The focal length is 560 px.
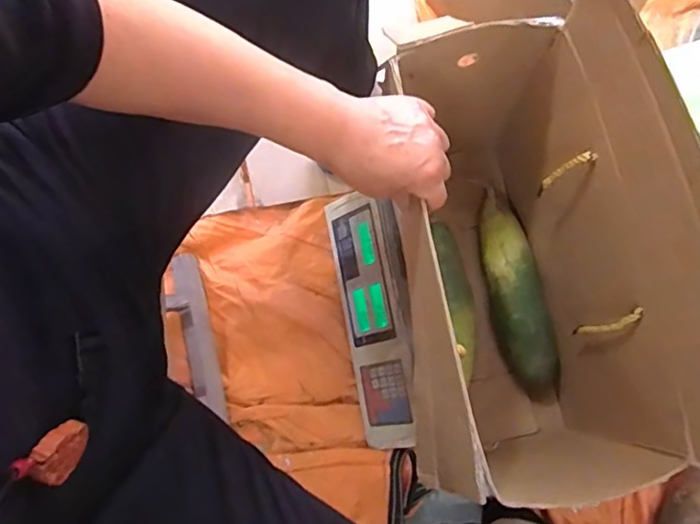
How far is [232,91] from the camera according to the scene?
13.42 inches

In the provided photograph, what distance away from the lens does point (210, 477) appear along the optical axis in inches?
16.48

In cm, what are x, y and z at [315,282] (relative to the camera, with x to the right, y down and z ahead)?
(-4.8, 2.9, 78.6)

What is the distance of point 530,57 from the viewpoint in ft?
1.637

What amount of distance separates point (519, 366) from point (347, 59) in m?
0.373

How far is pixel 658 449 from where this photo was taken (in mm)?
430

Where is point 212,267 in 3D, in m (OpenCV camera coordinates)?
(-0.195, 0.007, 0.795)

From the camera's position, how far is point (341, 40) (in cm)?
46.1

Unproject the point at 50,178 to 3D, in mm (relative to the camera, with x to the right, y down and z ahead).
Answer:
(-223, -63, 419)

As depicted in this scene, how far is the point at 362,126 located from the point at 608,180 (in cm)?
21.5

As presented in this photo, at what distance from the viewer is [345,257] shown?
770 millimetres

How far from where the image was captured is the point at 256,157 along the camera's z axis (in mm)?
815

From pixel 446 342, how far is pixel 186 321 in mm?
449

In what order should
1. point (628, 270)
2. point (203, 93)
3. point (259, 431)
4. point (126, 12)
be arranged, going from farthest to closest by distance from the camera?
point (259, 431) → point (628, 270) → point (203, 93) → point (126, 12)

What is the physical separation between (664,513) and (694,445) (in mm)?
375

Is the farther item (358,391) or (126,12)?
(358,391)

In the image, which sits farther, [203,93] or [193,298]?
[193,298]

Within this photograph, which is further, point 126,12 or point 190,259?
point 190,259

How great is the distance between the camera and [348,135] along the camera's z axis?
0.380m

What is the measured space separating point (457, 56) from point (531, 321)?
0.970ft

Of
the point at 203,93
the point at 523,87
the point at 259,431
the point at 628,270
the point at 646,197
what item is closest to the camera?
the point at 203,93

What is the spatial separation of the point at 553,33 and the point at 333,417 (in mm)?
522

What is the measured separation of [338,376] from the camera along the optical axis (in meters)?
0.765
